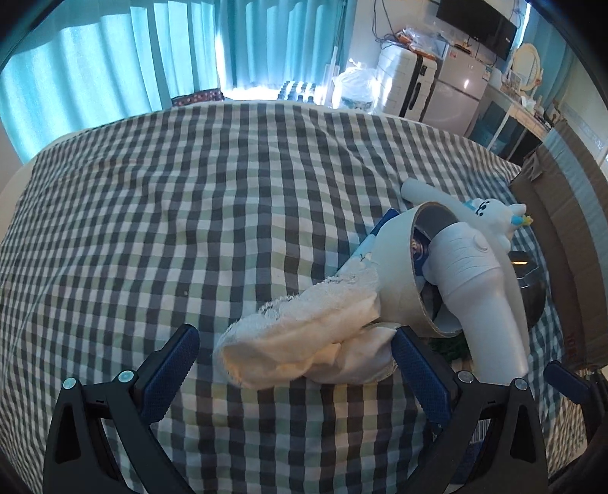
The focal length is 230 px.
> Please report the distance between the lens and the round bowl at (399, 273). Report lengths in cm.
It's 10.8 cm away.
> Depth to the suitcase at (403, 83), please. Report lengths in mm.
The depth is 994 mm.
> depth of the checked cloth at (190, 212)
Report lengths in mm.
166 mm from the camera.
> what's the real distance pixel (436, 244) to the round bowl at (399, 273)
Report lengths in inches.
I get 1.4 in.
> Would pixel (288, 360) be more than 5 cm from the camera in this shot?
yes
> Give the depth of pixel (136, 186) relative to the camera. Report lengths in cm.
Approximately 17.5 cm.
